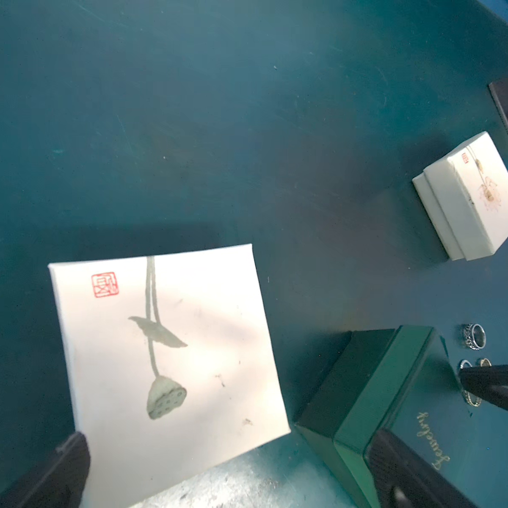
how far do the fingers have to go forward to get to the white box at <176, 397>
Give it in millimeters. 17 mm
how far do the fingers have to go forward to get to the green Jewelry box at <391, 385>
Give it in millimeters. 44 mm
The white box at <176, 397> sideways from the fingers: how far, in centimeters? Left by 2.2 cm
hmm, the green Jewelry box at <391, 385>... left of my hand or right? Right
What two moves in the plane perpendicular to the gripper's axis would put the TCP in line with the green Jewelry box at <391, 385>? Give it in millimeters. Right by 83 mm; down by 29 mm
